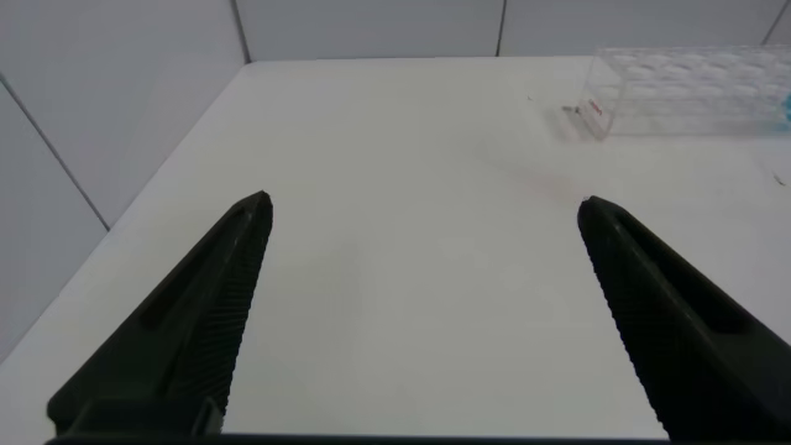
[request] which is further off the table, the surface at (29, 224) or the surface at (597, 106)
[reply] the surface at (29, 224)
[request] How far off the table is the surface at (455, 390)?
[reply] 0.0 centimeters
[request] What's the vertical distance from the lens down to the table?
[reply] 23.0 centimeters
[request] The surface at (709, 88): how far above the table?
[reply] 4.6 centimeters
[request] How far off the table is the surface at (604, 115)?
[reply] 2.0 centimeters
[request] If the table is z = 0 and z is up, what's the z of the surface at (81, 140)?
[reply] 7.4 centimeters
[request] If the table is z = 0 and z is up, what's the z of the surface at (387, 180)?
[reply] 0.0 centimeters
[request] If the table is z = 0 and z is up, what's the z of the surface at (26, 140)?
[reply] 9.7 centimeters
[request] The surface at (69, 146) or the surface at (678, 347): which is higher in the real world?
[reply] the surface at (678, 347)
